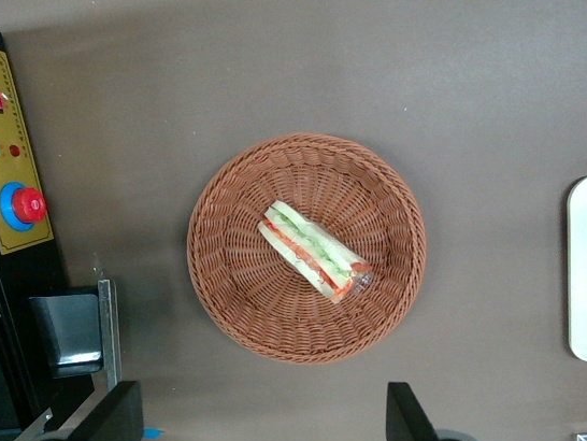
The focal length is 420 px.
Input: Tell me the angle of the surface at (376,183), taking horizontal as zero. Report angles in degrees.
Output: 64
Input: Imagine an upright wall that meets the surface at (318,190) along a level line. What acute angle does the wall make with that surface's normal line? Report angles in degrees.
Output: 3
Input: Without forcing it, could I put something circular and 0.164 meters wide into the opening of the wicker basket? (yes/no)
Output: Yes
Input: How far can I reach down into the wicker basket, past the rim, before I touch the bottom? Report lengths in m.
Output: 0.044
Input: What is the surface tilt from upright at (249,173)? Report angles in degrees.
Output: 30
